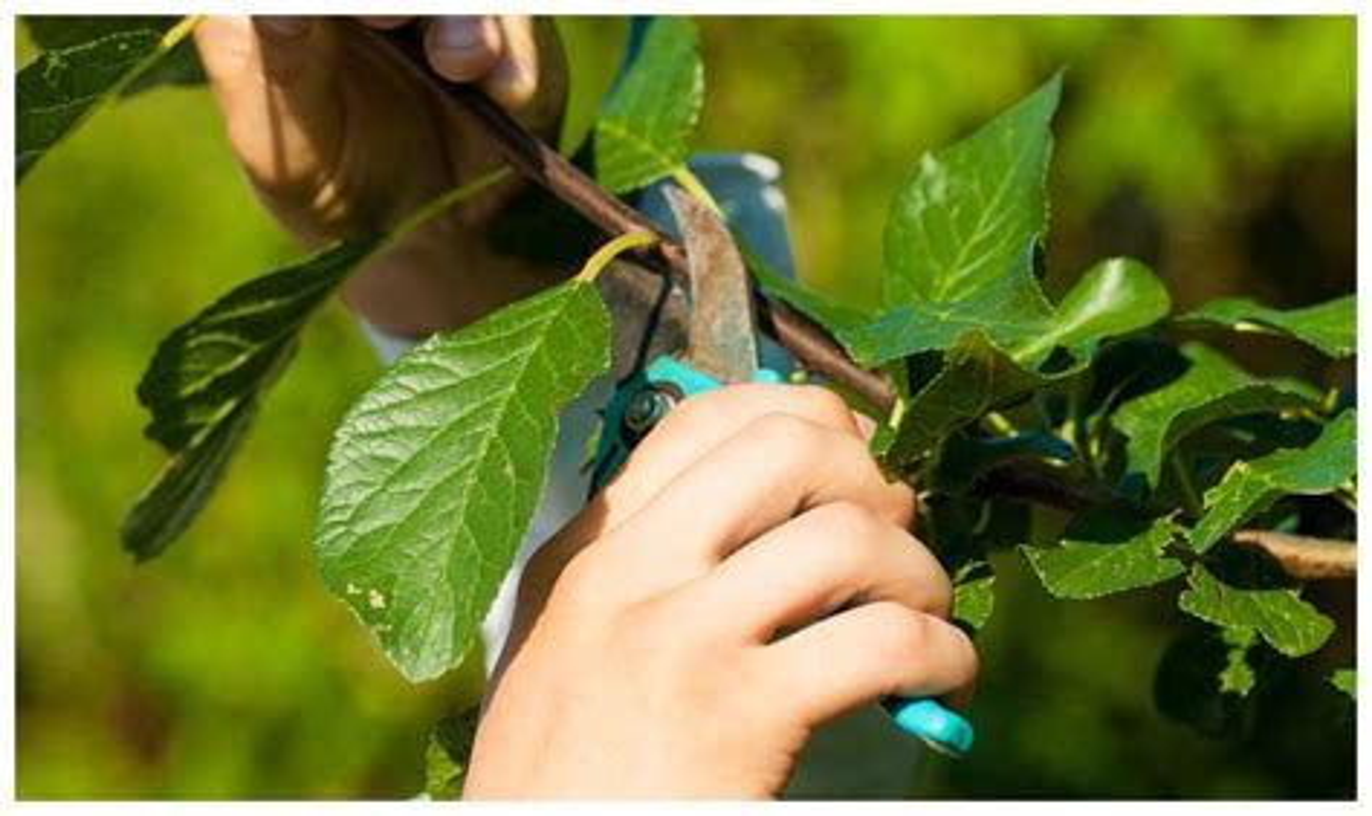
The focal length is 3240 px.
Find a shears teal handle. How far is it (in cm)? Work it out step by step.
Position in the image: (646, 415)
Opposite edges: (623, 383), (962, 753)
Size in pixels = √((962 - 623)² + (753 - 383)²) = 502 px
Actual size ≈ 13.6 cm
Distance from the camera = focal length × actual size / size in pixels = 3240 × 13.6 / 502 = 87.8 cm
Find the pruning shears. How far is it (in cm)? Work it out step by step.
Position in the image: (707, 371)
Opposite edges: (667, 192), (950, 753)
Size in pixels = √((950 - 667)² + (753 - 192)²) = 628 px
Actual size ≈ 17.2 cm
Distance from the camera = focal length × actual size / size in pixels = 3240 × 17.2 / 628 = 88.7 cm
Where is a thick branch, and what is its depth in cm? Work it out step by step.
Position in the image: (777, 313)
Opposite edges: (377, 36), (1350, 574)
Size in pixels = √((1350 - 377)² + (574 - 36)²) = 1112 px
Actual size ≈ 31.0 cm
Distance from the camera = focal length × actual size / size in pixels = 3240 × 31.0 / 1112 = 90.3 cm
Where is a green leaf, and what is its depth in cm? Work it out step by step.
Position in the image: (452, 473)
Opposite edges: (369, 626), (568, 282)
Size in pixels = √((568 - 369)² + (626 - 282)²) = 397 px
Actual size ≈ 9.8 cm
Distance from the camera = focal length × actual size / size in pixels = 3240 × 9.8 / 397 = 80.0 cm
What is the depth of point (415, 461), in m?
0.81
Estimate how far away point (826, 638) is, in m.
0.80
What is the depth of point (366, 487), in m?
0.80
